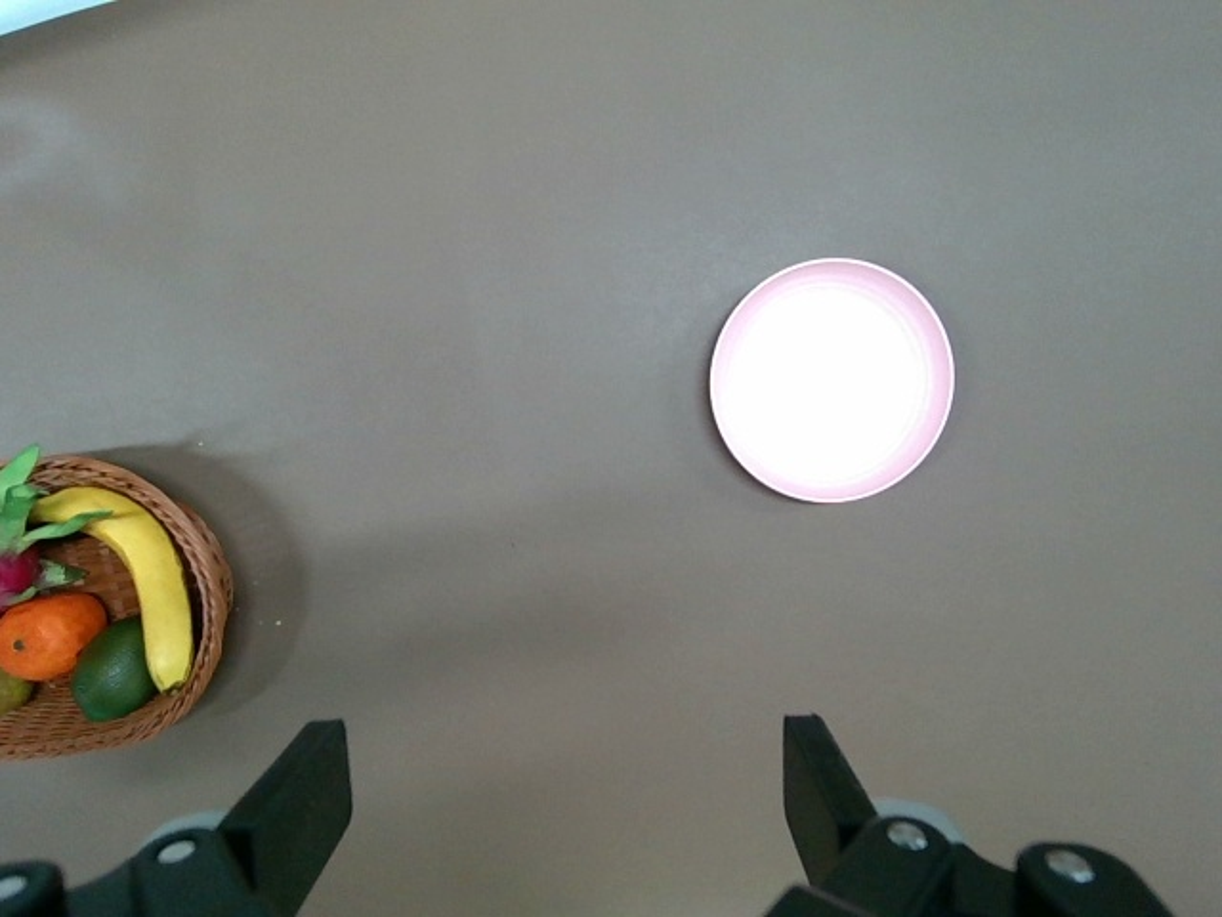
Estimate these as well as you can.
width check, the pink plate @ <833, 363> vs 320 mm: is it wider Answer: no
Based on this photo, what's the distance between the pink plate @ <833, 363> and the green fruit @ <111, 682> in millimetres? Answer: approximately 634 mm
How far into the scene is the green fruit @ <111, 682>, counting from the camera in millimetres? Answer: approximately 581 mm
